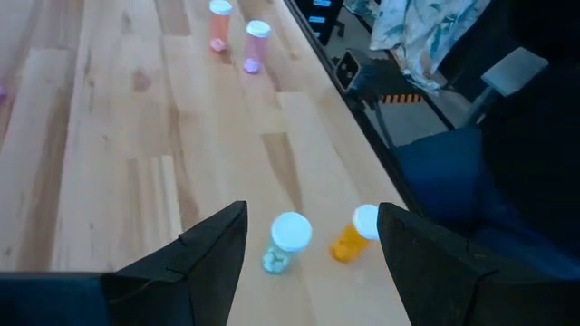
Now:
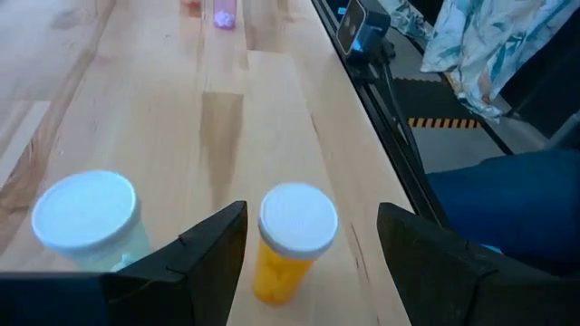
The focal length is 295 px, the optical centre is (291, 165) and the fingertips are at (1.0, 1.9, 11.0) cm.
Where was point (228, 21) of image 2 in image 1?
[257, 68]
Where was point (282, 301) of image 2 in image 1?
[350, 260]
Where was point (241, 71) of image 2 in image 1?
[277, 111]
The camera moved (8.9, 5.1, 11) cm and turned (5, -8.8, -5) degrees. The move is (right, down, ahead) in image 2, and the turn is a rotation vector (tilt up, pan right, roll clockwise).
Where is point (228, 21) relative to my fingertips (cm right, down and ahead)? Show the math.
Same point in image 1: (257, 68)
Lens distortion: small
Corrected for the turn = (257, 68) rotated by (-5, 8.8, 5) degrees = (310, 96)
Shift in x = 310 - 228 = 82 px
Pixels from centre = 310 - 291 = 19 px
Depth = (focal length * move right - pixels from centre * move ahead) / shift = (295 * 8.9 - 19 * 11) / 82 = (2625.5 - 209) / 82 = 2416.5 / 82 = 29.5 cm
Right of the camera ~ -6.4 cm
Down from the camera ~ -14.6 cm
From the fingertips = (right, down, depth) - fingertips = (-6.4, -14.6, 29.5) - (1.0, 1.9, 11.0) = (-7.4, -16.5, 18.5) cm
Between the fingers? no
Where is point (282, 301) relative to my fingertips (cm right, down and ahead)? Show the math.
Same point in image 1: (350, 260)
Lens distortion: small
Corrected for the turn = (350, 260) rotated by (-5, 8.8, 5) degrees = (391, 301)
Shift in x = 391 - 282 = 109 px
Pixels from centre = 391 - 291 = 100 px
Depth = (focal length * move right - pixels from centre * move ahead) / shift = (295 * 8.9 - 100 * 11) / 109 = (2625.5 - 1100) / 109 = 1525.5 / 109 = 14.0 cm
Right of the camera = (x - centre x) * depth / focal length = (282 - 291) * 14.0 / 295 = -0.4 cm
Down from the camera = (y - centre y) * depth / focal length = (301 - 165) * 14.0 / 295 = 6.5 cm
From the fingertips = (right, down, depth) - fingertips = (-0.4, 6.5, 14.0) - (1.0, 1.9, 11.0) = (-1.4, 4.6, 3.0) cm
Between the fingers? no
